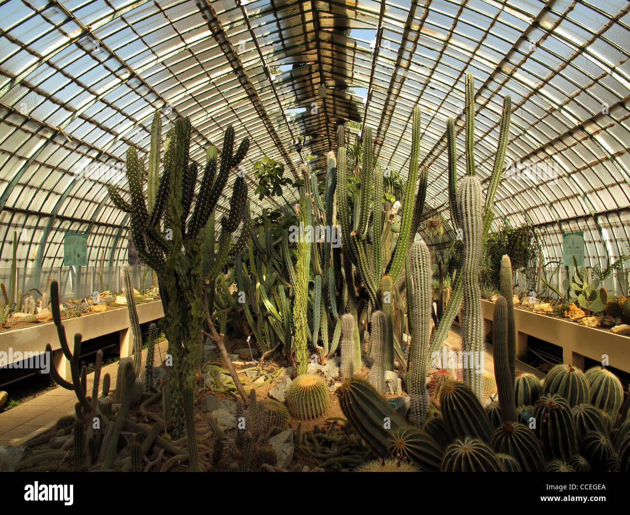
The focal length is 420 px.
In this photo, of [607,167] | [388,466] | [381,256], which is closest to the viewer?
[388,466]

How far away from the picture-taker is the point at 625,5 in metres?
8.37

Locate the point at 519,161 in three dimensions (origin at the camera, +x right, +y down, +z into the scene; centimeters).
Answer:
(815, -383, 1677)

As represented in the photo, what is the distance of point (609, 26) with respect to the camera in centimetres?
898

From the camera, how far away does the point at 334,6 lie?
1227 cm

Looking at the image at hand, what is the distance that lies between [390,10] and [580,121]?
641cm

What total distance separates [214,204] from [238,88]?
491 inches

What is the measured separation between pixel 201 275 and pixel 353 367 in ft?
8.74

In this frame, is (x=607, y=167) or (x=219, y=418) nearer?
(x=219, y=418)

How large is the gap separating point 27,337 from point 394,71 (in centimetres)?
1375

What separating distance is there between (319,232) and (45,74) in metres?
8.74

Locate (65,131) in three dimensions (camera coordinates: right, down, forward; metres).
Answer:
(-7.54, -3.80, 12.71)

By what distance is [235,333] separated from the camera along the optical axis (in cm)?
881

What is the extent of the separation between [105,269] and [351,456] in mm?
18535

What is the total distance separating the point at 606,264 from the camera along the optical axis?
15695 mm

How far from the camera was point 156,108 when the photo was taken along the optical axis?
14125mm

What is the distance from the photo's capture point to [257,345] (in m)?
7.91

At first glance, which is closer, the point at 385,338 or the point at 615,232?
the point at 385,338

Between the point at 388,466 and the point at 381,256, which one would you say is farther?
the point at 381,256

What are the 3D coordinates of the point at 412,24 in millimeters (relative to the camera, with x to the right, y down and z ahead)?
(2782, -6667, 12055)

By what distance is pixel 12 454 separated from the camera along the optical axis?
3650 millimetres

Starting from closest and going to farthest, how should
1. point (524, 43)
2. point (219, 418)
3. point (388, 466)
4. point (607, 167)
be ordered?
point (388, 466) < point (219, 418) < point (524, 43) < point (607, 167)

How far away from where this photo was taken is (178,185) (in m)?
3.50
